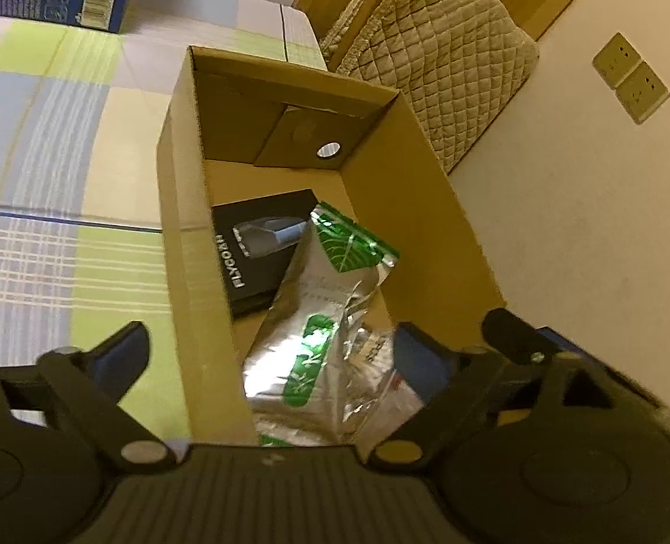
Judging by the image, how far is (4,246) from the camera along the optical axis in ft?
0.871

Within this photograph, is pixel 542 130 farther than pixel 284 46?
Yes

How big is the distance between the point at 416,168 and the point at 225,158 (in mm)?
185

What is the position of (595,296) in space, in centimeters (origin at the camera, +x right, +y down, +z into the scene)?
(46.9, 5.6, 68.2)

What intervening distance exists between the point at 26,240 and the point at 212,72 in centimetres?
20.1

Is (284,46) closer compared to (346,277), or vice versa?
(346,277)

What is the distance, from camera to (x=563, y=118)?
739 millimetres

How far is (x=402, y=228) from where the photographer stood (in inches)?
16.22

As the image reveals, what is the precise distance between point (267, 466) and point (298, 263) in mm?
268

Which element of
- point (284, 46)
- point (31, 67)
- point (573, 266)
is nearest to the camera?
point (31, 67)

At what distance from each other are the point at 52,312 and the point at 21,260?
0.050 meters

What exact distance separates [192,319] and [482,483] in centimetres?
23.0

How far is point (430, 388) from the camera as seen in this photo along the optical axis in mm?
128

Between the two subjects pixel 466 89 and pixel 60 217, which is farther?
pixel 466 89

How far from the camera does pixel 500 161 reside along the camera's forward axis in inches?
34.80

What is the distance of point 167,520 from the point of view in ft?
0.155

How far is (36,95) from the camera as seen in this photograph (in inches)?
12.93

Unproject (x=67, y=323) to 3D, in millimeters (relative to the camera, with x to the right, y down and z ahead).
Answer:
(-192, 42, 274)

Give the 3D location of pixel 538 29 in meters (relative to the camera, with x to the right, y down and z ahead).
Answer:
(0.451, -0.486, 0.744)

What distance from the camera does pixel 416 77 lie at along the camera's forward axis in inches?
29.03

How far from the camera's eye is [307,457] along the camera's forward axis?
0.064 meters

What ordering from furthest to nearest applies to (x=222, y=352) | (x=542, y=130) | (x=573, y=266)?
(x=542, y=130) → (x=573, y=266) → (x=222, y=352)

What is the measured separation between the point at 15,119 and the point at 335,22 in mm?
555
